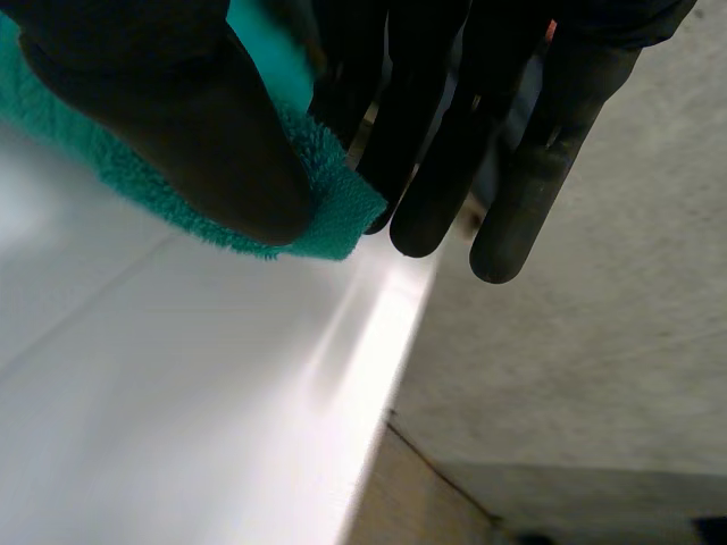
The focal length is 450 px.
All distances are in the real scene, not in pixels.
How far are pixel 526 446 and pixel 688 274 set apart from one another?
59.5 centimetres

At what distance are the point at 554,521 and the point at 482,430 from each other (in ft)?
1.339

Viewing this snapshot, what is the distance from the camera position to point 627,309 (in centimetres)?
76.0

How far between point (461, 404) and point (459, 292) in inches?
14.26

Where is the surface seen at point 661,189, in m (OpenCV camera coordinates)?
(0.432, -0.114, 0.633)

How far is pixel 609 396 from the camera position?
88.4 cm

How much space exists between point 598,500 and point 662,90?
99.6cm

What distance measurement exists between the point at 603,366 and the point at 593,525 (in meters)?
0.627

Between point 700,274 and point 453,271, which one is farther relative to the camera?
point 453,271

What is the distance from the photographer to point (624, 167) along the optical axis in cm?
63.3

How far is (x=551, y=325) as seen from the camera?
2.728ft

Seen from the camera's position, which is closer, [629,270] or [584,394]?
[629,270]

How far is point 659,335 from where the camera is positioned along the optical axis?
2.518ft

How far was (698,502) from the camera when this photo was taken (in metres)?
0.977

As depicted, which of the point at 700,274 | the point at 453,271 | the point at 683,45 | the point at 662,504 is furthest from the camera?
the point at 662,504

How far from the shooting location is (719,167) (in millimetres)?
594

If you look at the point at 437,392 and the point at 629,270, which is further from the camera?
the point at 437,392

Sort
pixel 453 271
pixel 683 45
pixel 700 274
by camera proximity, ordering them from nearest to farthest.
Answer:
pixel 683 45 < pixel 700 274 < pixel 453 271

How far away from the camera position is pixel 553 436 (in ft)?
3.346

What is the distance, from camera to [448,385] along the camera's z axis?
1.063 m

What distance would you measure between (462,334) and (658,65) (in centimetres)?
56.6

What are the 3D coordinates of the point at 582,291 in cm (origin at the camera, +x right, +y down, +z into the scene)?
(38.5, 3.9, 77.0)

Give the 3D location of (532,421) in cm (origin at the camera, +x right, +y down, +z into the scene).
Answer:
(39.4, 35.0, 101.8)
